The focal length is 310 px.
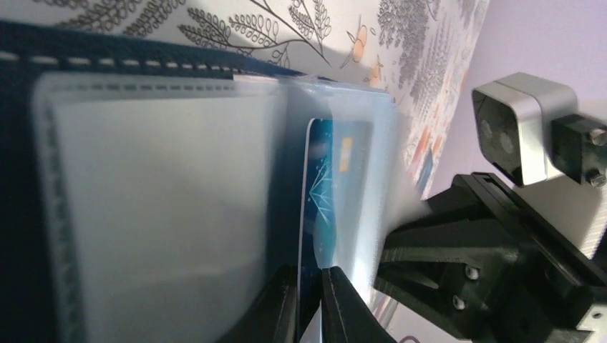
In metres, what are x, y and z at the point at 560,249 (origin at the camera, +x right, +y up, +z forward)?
(0.113, -0.035, 0.136)

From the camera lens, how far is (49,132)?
3.9 centimetres

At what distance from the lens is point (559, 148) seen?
0.123 m

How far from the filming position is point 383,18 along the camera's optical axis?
14.2 centimetres

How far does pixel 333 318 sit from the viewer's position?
0.214ft

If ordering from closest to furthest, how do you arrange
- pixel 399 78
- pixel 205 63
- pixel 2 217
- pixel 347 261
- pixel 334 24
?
pixel 2 217 < pixel 205 63 < pixel 334 24 < pixel 347 261 < pixel 399 78

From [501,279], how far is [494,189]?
2.20 inches

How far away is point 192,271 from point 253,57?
5.1cm

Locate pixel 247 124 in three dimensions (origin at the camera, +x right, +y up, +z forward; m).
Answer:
(-0.013, 0.010, 0.069)

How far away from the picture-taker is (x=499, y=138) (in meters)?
0.144

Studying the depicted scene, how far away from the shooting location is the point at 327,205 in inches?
3.56

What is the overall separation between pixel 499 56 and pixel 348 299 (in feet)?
2.334

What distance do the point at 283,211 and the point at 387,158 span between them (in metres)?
0.064

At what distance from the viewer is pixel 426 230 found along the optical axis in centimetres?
15.3

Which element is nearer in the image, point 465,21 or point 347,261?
point 347,261

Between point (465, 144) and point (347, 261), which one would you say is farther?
point (465, 144)

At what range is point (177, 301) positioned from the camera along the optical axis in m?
0.062
